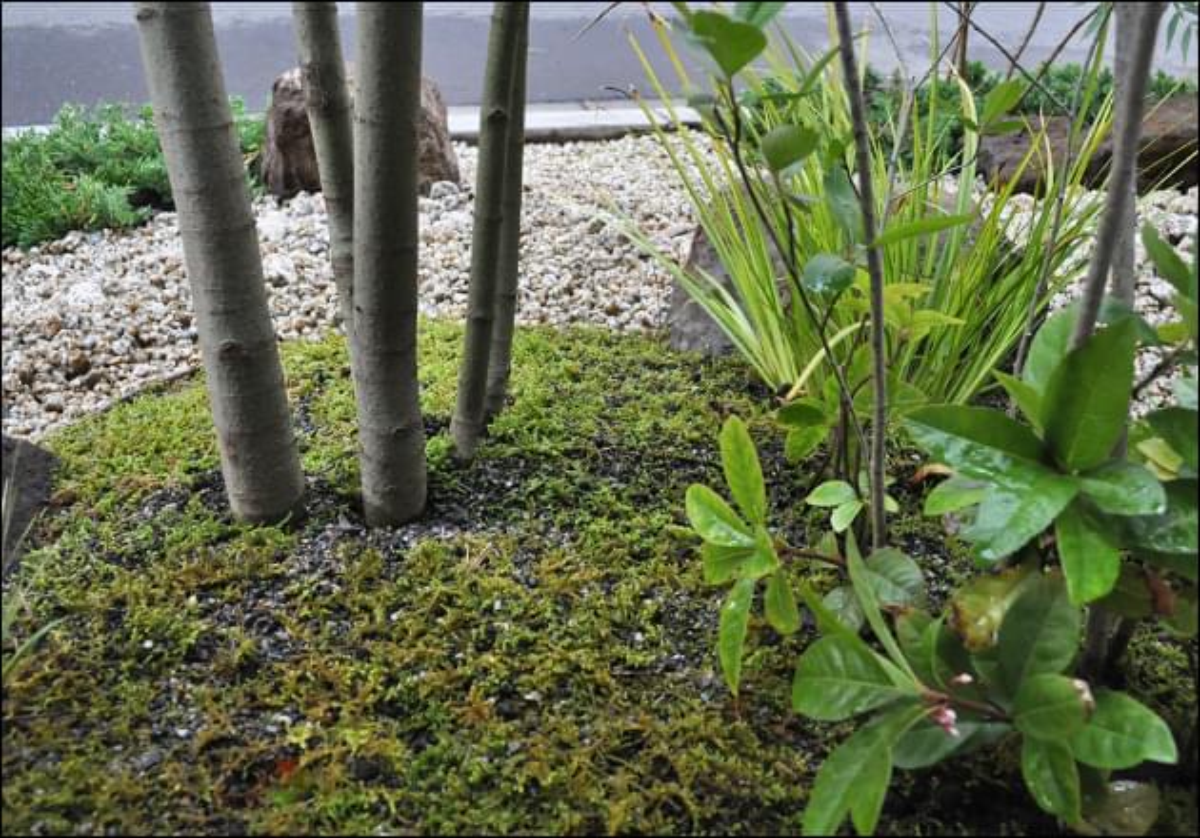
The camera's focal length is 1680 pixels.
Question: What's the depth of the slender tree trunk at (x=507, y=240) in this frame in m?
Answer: 2.17

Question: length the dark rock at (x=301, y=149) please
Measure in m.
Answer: 0.38

